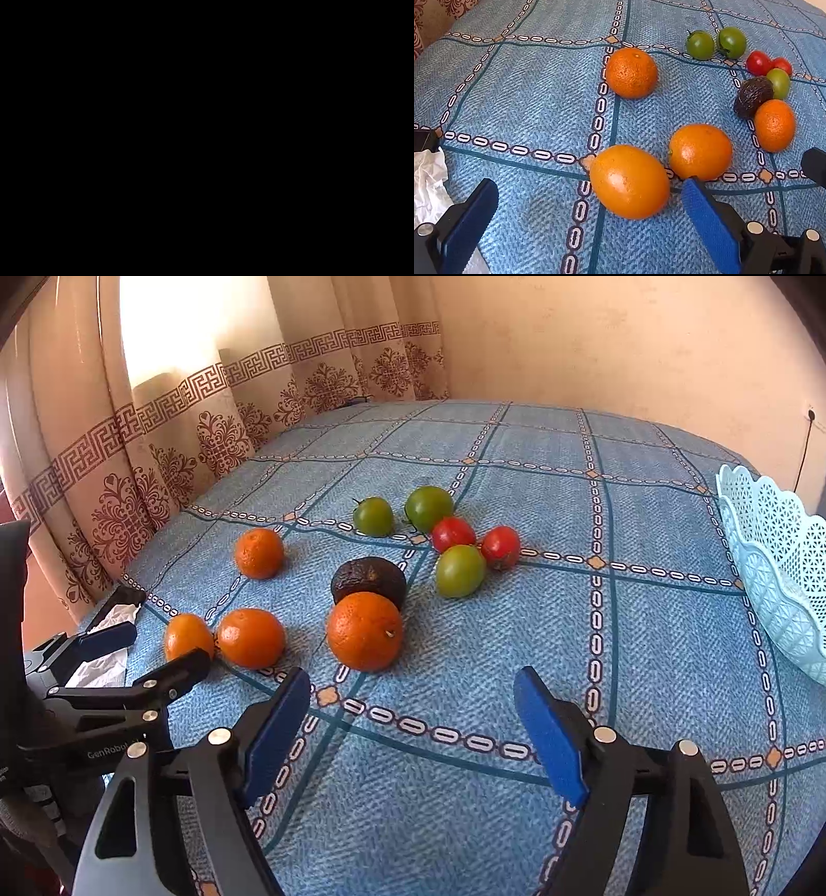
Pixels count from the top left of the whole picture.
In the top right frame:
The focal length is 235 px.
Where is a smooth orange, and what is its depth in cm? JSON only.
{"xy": [629, 181], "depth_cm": 10.5}
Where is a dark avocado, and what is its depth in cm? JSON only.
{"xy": [752, 96], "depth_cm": 14.1}
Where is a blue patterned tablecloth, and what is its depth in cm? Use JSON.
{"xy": [531, 98], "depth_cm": 18.2}
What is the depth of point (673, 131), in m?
0.16
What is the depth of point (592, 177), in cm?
11.7
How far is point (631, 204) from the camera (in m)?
0.10
